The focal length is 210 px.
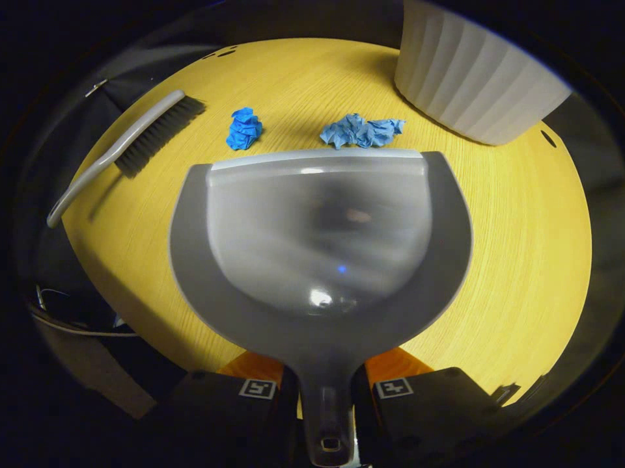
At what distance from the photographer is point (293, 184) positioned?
159 millimetres

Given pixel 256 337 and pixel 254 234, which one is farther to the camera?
pixel 254 234

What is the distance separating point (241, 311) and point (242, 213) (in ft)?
0.273

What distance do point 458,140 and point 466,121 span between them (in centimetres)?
3.2

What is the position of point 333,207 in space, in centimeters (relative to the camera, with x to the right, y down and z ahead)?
(1.5, -2.3, 15.4)

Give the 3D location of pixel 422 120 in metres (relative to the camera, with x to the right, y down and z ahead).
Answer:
(0.119, -0.144, 0.174)

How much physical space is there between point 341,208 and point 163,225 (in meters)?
0.166

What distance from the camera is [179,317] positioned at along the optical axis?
142 millimetres

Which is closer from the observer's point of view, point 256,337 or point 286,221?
point 256,337

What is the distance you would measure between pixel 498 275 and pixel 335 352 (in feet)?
0.543

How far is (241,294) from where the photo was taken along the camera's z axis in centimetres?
13.7

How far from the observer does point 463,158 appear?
160 mm

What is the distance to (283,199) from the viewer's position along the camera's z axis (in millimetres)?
157

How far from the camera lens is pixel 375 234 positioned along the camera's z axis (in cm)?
14.6

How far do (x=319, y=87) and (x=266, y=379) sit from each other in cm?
30.6

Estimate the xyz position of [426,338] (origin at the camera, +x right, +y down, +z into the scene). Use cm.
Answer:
(8.9, 9.4, 12.6)

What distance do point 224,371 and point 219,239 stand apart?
0.110 metres

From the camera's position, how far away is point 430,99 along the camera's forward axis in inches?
5.68

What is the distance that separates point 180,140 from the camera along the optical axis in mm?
189

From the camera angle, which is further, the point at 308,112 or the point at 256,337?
the point at 308,112

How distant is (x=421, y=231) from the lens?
0.470ft
